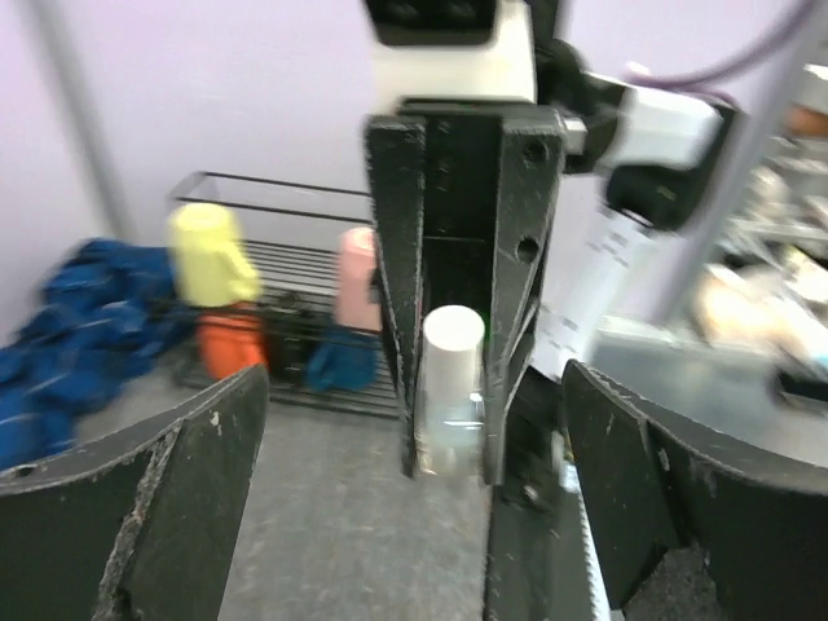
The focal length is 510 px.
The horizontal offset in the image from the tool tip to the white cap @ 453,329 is 1 centimetre right.
